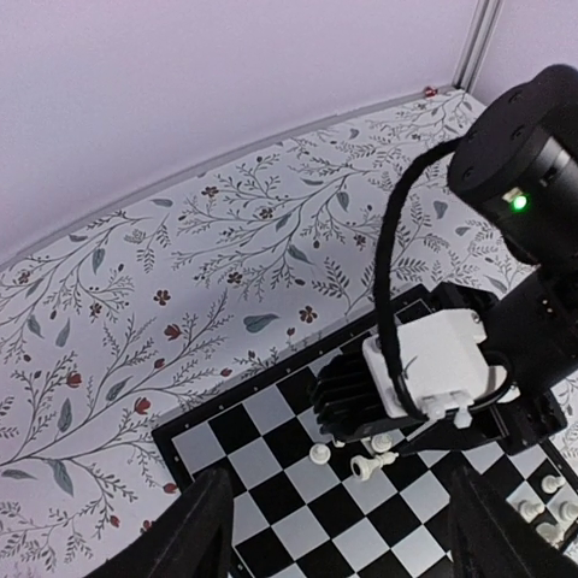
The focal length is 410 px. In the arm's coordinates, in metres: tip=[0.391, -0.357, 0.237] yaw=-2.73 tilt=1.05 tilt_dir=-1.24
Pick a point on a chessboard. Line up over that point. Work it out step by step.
Chessboard: at (310, 520)
Going straight down, the gripper lands at: (301, 517)
Error right in the image ≈ 0.006 m
Error up in the image ≈ -0.003 m
Image right, in the arm's axes = (cos(yaw), sin(yaw)) = (cos(-2.73), sin(-2.73)) = (-0.916, -0.400)
Image up, in the arm's axes = (-sin(yaw), cos(yaw)) = (0.400, -0.916)
Move = error right × image right + error up × image up = 0.006 × (-0.916, -0.400) + (-0.003) × (0.400, -0.916) = (-0.007, 0.000) m
Target = tip + move = (0.391, -0.357) + (-0.007, 0.000) = (0.384, -0.357) m
Length of the move = √((-0.007)² + 0.000²) = 0.007 m
Already lined up (within 0.02 m)? 0.007 < 0.02, so yes
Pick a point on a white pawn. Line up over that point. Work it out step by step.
White pawn: at (553, 482)
Going straight down, the gripper lands at: (301, 517)
Error right in the image ≈ 0.212 m
Error up in the image ≈ 0.014 m
Image right, in the arm's axes = (cos(yaw), sin(yaw)) = (cos(-2.73), sin(-2.73)) = (-0.916, -0.400)
Image up, in the arm's axes = (-sin(yaw), cos(yaw)) = (0.400, -0.916)
Move = error right × image right + error up × image up = 0.212 × (-0.916, -0.400) + 0.014 × (0.400, -0.916) = (-0.189, -0.098) m
Target = tip + move = (0.391, -0.357) + (-0.189, -0.098) = (0.202, -0.455) m
Length of the move = √((-0.189)² + (-0.098)²) = 0.213 m
Already lined up (within 0.02 m)? 0.213 ≥ 0.02, so no
